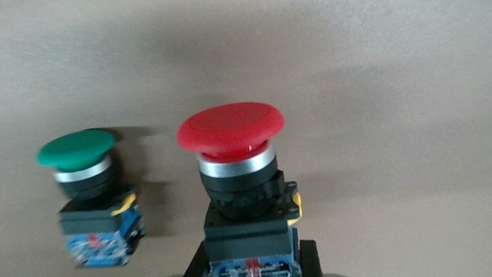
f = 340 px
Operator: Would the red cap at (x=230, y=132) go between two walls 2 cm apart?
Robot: No
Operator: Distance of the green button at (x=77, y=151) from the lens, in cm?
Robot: Roughly 18.3 cm.
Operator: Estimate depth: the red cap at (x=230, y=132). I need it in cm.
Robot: Roughly 11.9 cm.
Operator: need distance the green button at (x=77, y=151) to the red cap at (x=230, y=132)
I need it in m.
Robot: Straight line: 0.113 m.
